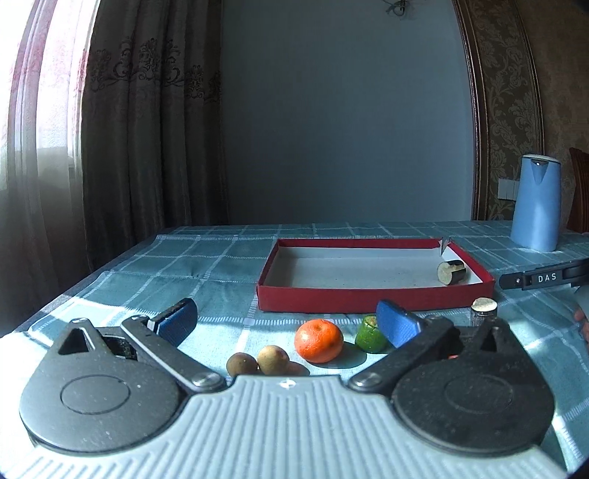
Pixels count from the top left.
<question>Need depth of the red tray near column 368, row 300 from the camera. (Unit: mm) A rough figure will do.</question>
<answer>298 mm</answer>
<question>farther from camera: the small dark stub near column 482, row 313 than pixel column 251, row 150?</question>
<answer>no</answer>
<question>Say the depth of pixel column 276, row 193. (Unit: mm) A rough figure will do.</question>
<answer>1355 mm</answer>
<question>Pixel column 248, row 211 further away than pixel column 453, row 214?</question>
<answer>yes</answer>
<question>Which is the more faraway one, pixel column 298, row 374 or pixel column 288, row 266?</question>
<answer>pixel column 288, row 266</answer>
